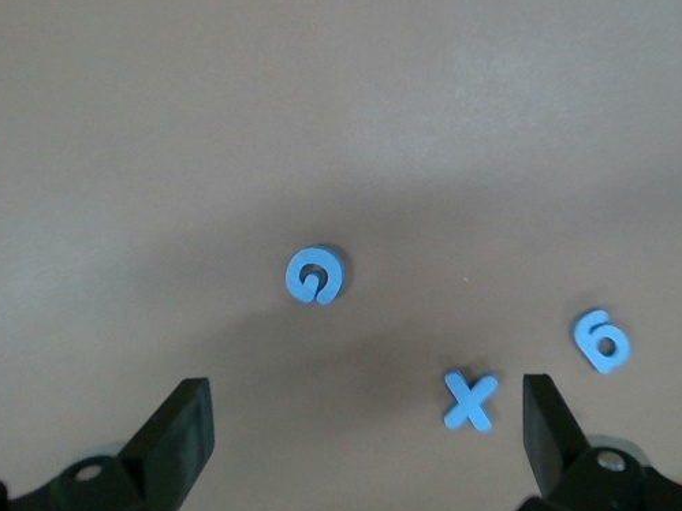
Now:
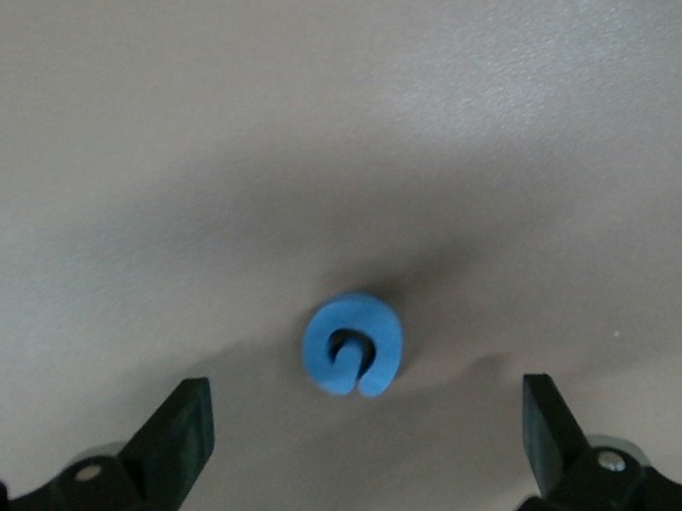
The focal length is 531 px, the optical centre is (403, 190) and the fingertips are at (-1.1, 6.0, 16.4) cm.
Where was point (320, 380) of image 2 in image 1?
[294, 290]
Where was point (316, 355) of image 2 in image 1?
[294, 279]
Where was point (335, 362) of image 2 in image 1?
[304, 283]
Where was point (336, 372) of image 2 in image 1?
[304, 288]
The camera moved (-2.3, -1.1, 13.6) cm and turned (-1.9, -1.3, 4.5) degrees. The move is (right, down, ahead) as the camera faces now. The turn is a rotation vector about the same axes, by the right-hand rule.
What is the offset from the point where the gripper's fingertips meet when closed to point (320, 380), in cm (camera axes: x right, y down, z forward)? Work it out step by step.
Same point in image 1: (294, 290)
Lens distortion: small
With the camera's turn undone = (294, 290) rotated by (1.9, 1.3, -4.5) degrees = (314, 279)
Parallax in y = 279 - 380 = -101 px
Pixels from centre = 279 - 190 = 89 px
Depth = (focal length * move down - pixels from centre * move ahead) / parallax = (531 * (-1.1) - 89 * 13.6) / (-101) = (-584.1 - 1210.4) / (-101) = -1794.5 / (-101) = 17.8 cm
Right of the camera = (x - centre x) * depth / focal length = (320 - 403) * 17.8 / 531 = -2.8 cm
Down from the camera = (y - centre y) * depth / focal length = (380 - 190) * 17.8 / 531 = 6.4 cm
From the fingertips = (right, down, depth) - fingertips = (-2.8, 6.4, 17.8) - (-1.1, 6.0, 16.4) = (-1.7, 0.4, 1.4) cm
Between the fingers? maybe
